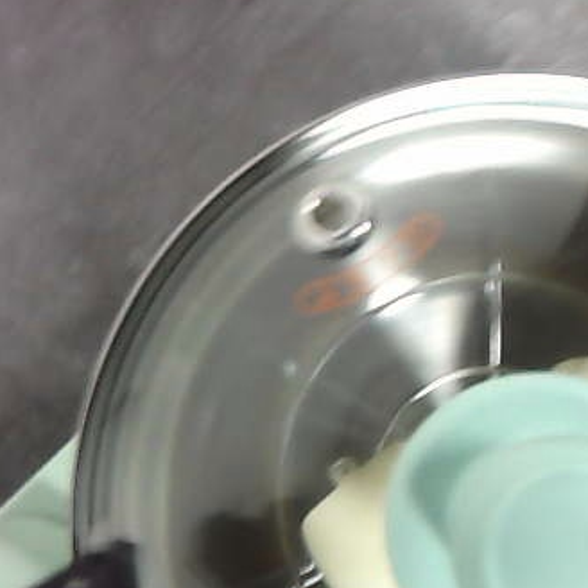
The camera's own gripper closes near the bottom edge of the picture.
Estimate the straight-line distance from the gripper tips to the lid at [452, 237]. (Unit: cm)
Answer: 6.7
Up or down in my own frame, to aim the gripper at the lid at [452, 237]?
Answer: up
